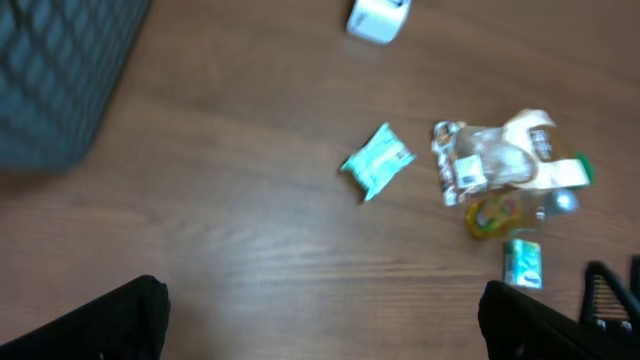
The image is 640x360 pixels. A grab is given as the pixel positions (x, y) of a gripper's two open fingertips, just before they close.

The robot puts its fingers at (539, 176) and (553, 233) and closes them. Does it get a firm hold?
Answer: Yes

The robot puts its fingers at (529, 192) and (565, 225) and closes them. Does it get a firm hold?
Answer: Yes

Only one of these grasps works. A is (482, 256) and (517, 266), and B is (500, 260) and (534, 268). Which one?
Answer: B

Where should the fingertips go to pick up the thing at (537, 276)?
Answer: [[506, 236], [514, 291]]

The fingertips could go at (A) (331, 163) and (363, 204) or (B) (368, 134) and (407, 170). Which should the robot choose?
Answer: B

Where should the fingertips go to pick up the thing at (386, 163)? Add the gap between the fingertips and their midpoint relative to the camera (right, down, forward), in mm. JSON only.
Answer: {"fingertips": [[358, 142], [393, 184]], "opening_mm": 87, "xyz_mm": [88, -28, 526]}

